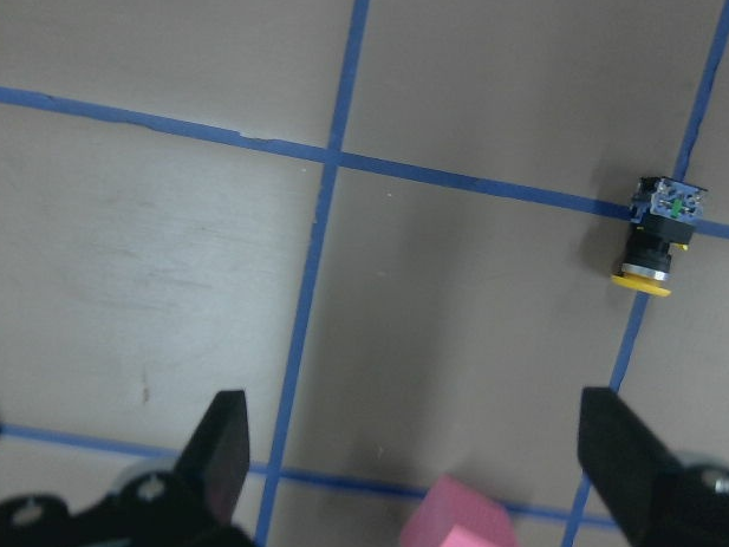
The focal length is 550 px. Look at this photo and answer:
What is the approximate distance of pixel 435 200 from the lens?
380 millimetres

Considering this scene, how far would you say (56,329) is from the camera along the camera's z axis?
1.291ft

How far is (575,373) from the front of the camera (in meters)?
0.410

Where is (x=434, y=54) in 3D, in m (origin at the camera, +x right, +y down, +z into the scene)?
(0.046, -0.143, 0.359)

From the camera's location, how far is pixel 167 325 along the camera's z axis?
394 mm

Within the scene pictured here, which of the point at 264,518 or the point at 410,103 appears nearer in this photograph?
the point at 410,103

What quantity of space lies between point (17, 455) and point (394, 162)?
350 millimetres

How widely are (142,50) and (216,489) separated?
32.4 cm

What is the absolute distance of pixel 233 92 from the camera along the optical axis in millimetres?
362

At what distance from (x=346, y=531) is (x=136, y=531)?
37.9 cm

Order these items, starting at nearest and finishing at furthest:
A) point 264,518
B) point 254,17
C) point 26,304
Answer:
point 254,17, point 26,304, point 264,518

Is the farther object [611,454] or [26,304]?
[26,304]

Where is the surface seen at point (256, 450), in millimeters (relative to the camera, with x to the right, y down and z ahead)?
(-80, 133, 416)

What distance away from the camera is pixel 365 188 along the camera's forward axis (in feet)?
1.236

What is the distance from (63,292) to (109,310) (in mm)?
33

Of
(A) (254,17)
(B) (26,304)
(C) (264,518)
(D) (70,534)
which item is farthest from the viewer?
(C) (264,518)

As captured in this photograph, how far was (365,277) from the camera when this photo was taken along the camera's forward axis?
390mm

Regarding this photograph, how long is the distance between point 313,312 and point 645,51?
11.24 inches

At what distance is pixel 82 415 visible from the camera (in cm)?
40.7

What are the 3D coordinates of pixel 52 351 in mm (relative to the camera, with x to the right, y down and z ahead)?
(-222, 56, 397)

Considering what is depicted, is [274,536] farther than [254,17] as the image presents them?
Yes

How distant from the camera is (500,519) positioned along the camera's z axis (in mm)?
410

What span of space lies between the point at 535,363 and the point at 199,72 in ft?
1.015
